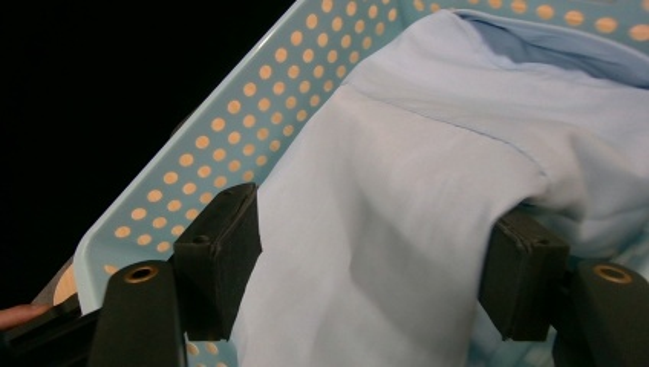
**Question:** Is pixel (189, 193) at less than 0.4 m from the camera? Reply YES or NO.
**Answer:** YES

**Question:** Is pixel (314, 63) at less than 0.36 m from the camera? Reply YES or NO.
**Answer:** YES

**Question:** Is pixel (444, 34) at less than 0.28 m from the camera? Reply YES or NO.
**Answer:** YES

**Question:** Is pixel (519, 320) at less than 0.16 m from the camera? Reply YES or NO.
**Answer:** YES

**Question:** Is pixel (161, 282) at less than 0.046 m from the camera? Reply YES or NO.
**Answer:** NO

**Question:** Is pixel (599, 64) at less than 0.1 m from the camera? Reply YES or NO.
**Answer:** NO

